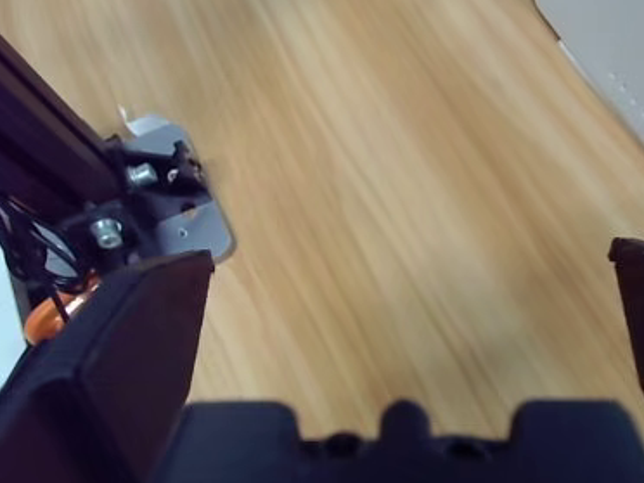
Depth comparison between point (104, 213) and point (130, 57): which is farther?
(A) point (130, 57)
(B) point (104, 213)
A
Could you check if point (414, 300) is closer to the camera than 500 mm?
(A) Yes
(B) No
A
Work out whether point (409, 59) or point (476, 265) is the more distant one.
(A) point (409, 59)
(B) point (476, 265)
A
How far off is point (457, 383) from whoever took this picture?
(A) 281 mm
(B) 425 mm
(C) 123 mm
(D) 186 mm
A
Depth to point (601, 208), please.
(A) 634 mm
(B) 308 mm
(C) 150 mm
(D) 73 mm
B
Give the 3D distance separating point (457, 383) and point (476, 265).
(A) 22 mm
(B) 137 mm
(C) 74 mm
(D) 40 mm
C
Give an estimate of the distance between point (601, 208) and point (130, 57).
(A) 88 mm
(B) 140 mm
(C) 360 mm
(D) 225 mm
C
